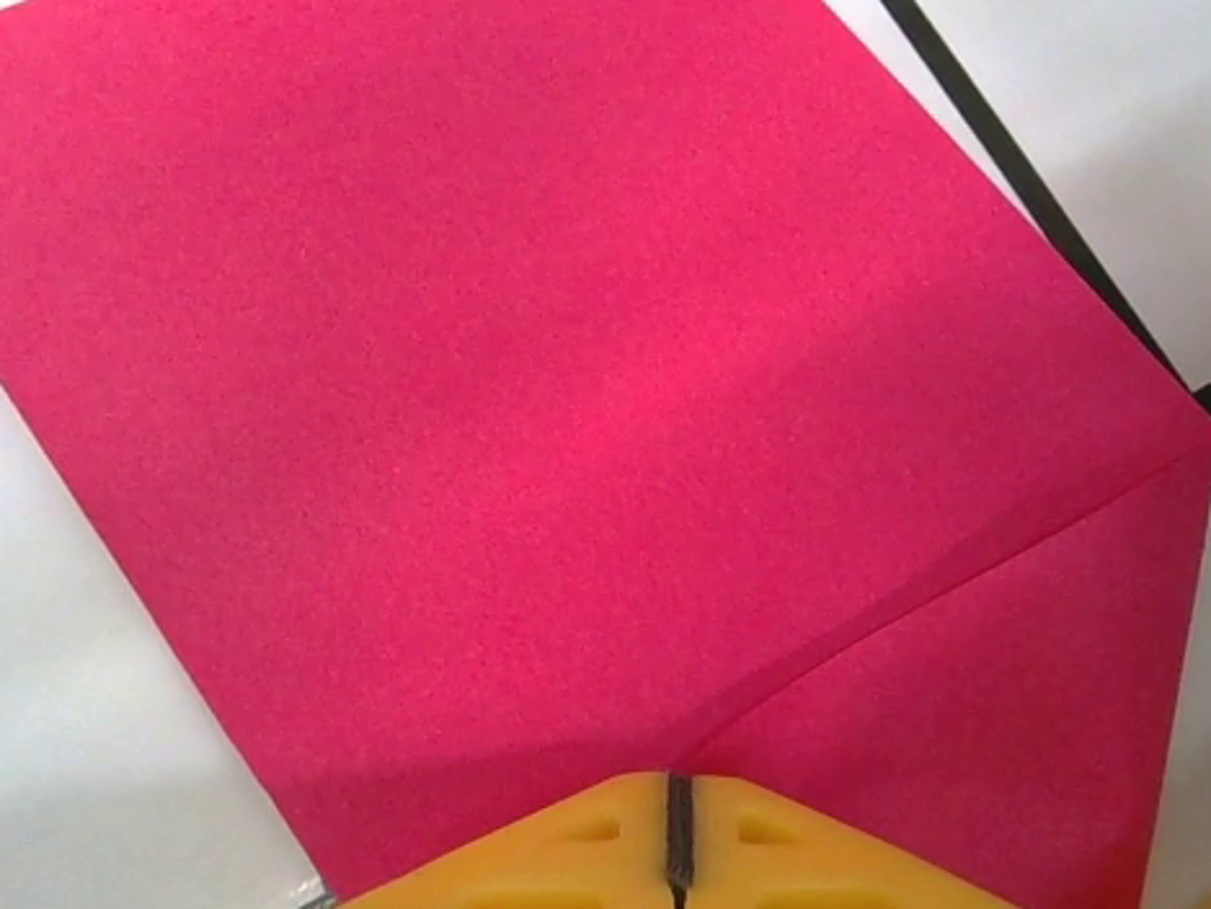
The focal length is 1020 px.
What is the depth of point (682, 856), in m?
0.07
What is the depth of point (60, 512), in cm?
10.2
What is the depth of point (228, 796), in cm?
9.6
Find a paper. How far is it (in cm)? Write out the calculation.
Pixel: (553, 388)
Opposite edges: (212, 703), (994, 191)
Span in the image = sqrt((994 - 212)^2 + (703 - 191)^2) = 935 px
True span: about 10.1 cm
Distance = focal length * true span / span in the image = 1020 * 10.1 / 935 = 11.0 cm
